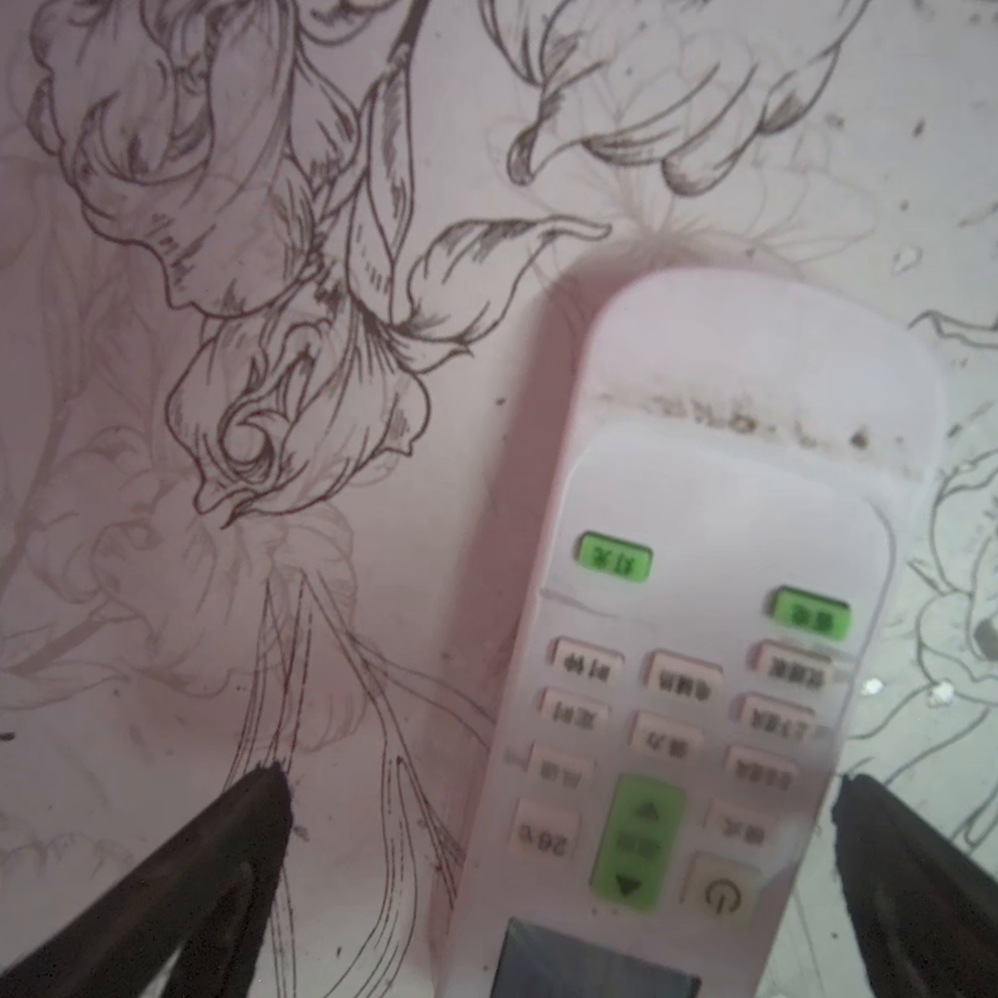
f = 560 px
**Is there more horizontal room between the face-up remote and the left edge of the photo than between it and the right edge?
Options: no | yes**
yes

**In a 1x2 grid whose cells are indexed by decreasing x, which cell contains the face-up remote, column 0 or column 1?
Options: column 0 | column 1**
column 0

